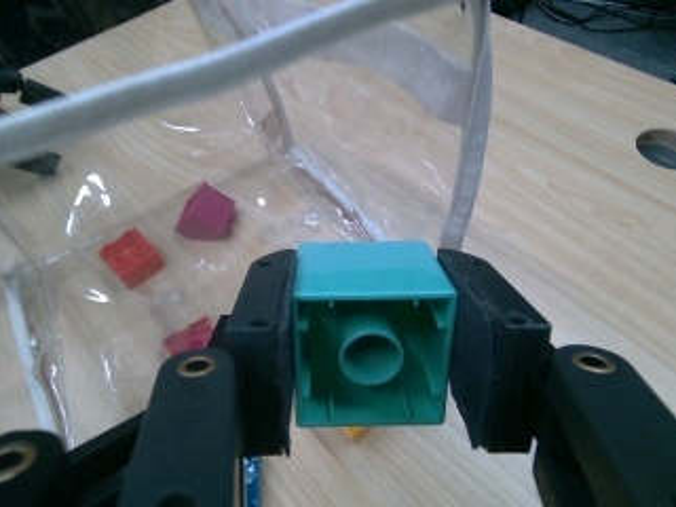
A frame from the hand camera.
1. Pick the nearer of the spot at x=345, y=408 and the spot at x=119, y=172.
the spot at x=345, y=408
2. Please report the distance between the lens and the small teal hollow plastic brick seen at x=372, y=332.
about 0.088 m
3. Give the depth of the spot at x=412, y=39 relative to the camera.
about 0.190 m
4. Which is nearer in depth, the spot at x=552, y=51 or the spot at x=391, y=336?
the spot at x=391, y=336
5. Tell me the distance between the camera and the spot at x=478, y=41.
about 0.158 m
6. How much is the distance from the small teal hollow plastic brick seen at x=372, y=332 to the spot at x=391, y=336?
about 0.004 m
